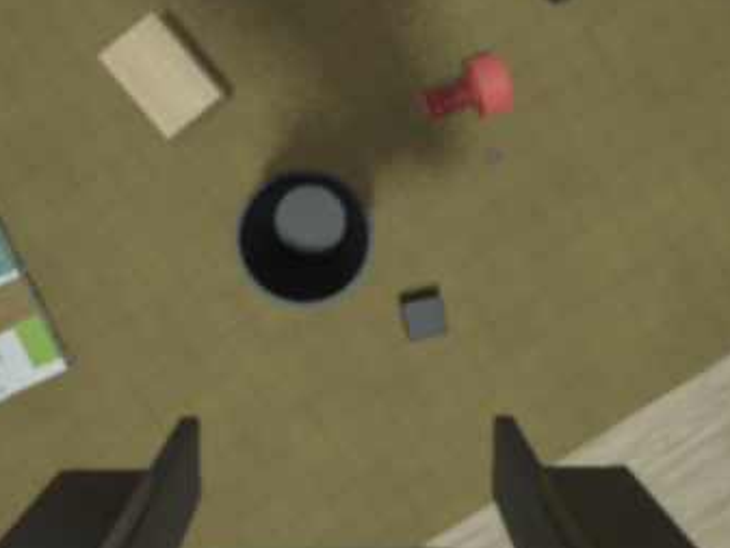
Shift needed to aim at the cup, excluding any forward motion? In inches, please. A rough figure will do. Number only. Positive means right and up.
(-1, +0)

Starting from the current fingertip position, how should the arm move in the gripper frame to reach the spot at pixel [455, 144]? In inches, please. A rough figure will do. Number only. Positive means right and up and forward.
(+3, +3, +14)

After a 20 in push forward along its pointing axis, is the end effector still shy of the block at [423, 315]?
Nope.

